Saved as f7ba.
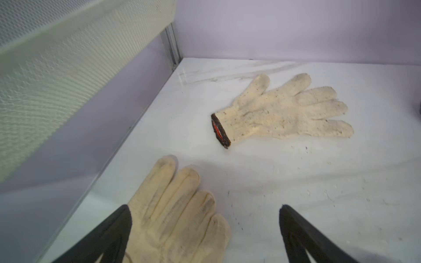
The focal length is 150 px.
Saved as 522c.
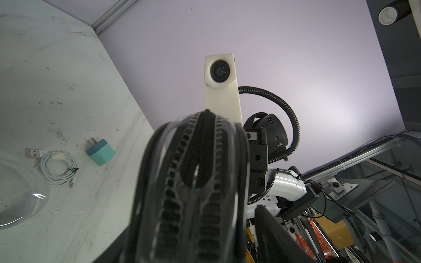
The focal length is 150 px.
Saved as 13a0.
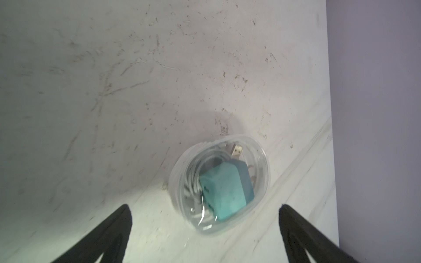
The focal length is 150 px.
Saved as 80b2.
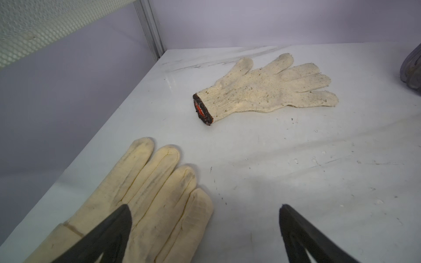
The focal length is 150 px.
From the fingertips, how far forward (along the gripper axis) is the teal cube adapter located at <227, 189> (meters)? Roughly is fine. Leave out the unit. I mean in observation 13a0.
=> 0.04
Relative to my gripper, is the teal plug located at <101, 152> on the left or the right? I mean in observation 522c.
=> left
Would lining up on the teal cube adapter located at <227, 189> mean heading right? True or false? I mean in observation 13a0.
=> true
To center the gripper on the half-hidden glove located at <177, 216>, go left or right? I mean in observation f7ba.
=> left
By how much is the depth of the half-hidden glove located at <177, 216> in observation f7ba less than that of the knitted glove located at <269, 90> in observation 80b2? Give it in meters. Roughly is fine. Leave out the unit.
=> 0.06
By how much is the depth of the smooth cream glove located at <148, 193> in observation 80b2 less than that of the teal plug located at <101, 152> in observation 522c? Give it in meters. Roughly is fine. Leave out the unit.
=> 0.18
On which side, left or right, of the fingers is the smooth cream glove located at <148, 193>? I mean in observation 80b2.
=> left
